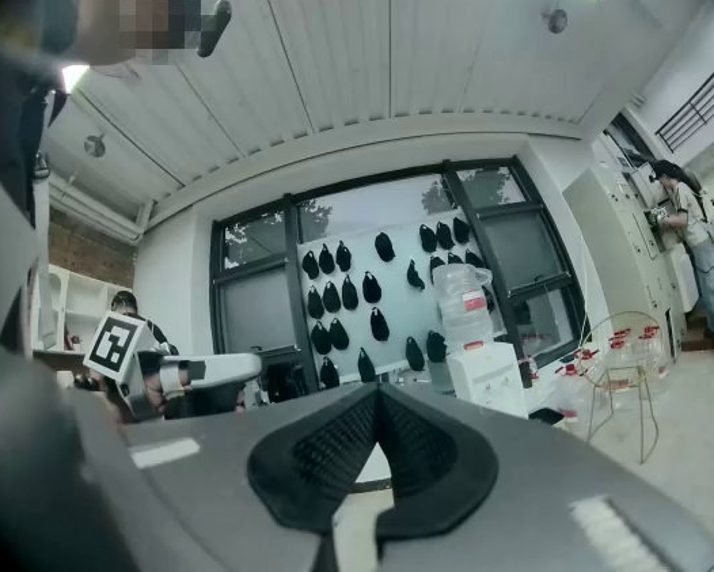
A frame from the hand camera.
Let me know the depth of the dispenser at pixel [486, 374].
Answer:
Around 0.88 metres.
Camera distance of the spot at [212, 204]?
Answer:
Around 1.92 metres.
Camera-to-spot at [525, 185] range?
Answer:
Around 1.80 metres.
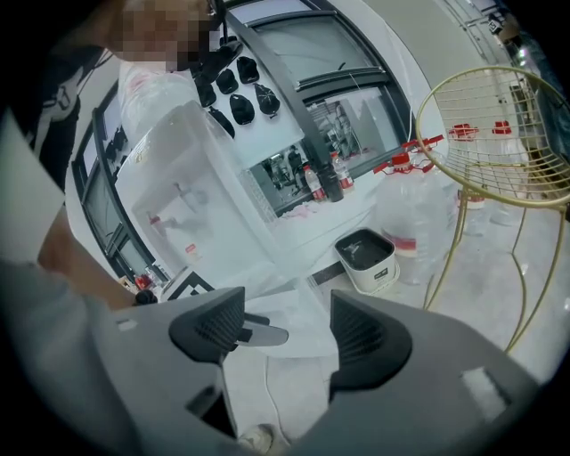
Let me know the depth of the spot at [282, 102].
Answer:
Around 0.71 metres.
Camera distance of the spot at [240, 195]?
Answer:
Around 0.24 metres.
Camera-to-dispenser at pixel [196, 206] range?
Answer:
Around 0.23 metres.
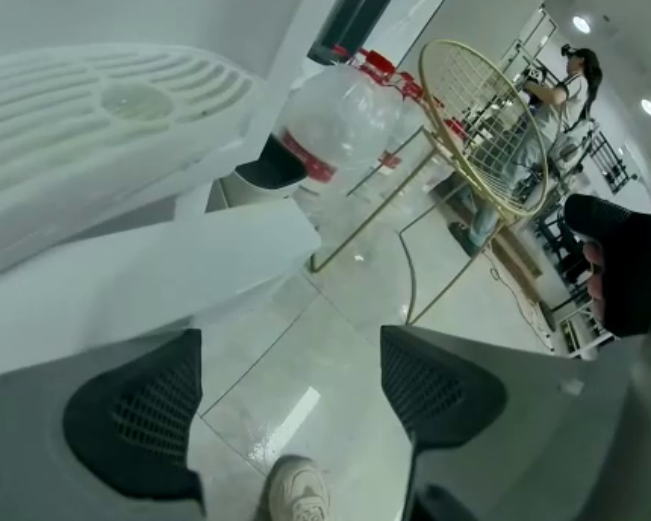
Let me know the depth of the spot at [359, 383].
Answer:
Around 0.56 metres.
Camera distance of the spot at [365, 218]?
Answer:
Around 0.99 metres.
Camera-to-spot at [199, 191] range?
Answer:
Around 0.18 metres.
